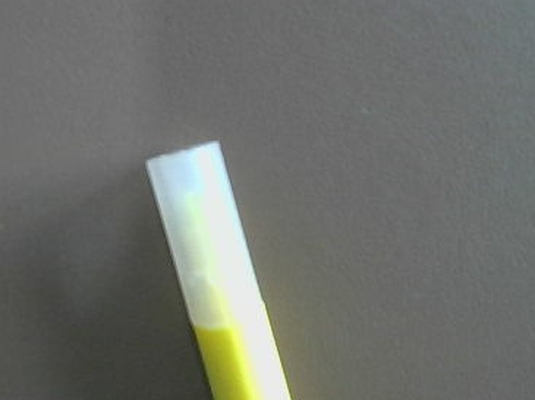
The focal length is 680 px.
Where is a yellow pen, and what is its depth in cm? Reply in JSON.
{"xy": [191, 185], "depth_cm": 13.5}
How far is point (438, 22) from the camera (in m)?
0.145
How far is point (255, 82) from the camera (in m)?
0.145
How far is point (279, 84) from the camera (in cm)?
14.5
